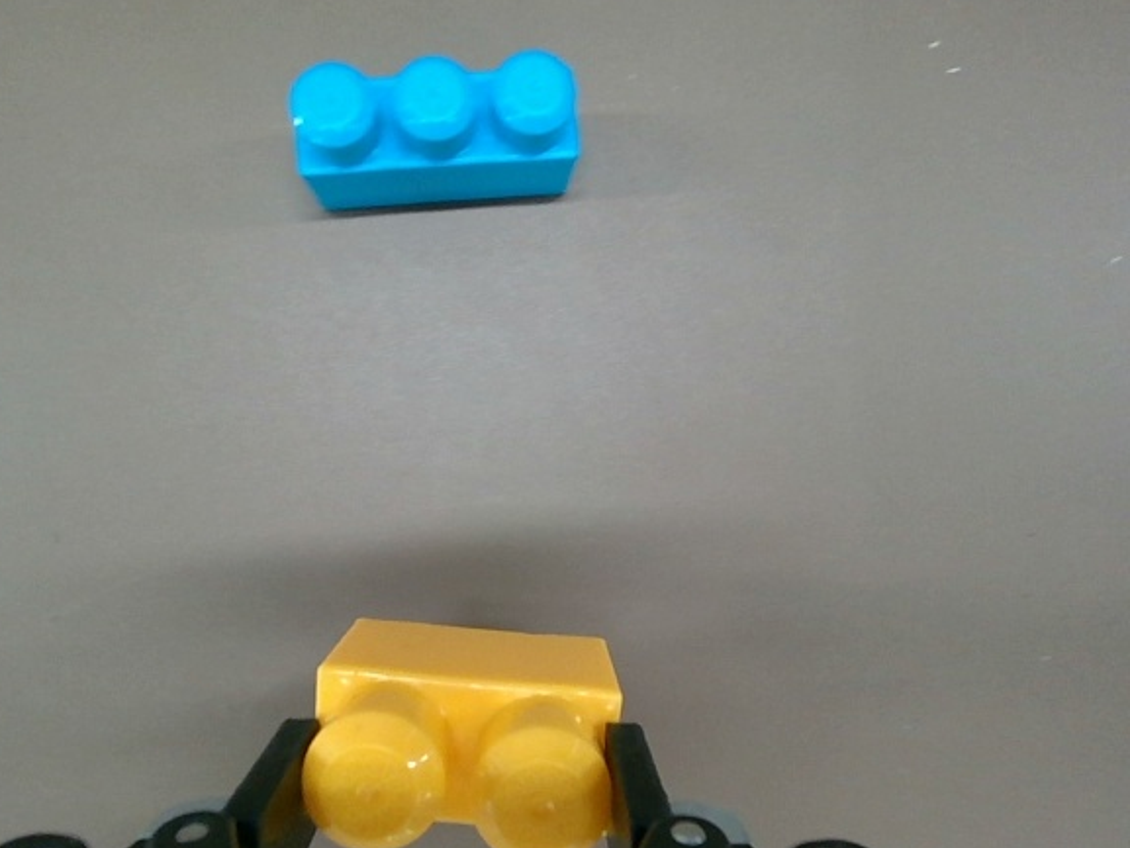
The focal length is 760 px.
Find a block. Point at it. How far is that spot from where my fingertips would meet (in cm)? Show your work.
Where the fingertips would meet: at (461, 759), depth: about 16.4 cm
Block: at (439, 132), depth: about 23.9 cm
Forward = object depth - fingertip depth = 23.9 - 16.4 = 7.5 cm
Right of the fingertips: about -1.2 cm
Down from the fingertips: about -17.0 cm
Total distance = sqrt(forward^2 + right^2 + down^2) = sqrt(7.5^2 + (-1.2)^2 + (-17.0)^2) = 18.6 cm
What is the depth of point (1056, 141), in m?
0.302
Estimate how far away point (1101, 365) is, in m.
0.307
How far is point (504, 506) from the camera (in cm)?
29.5
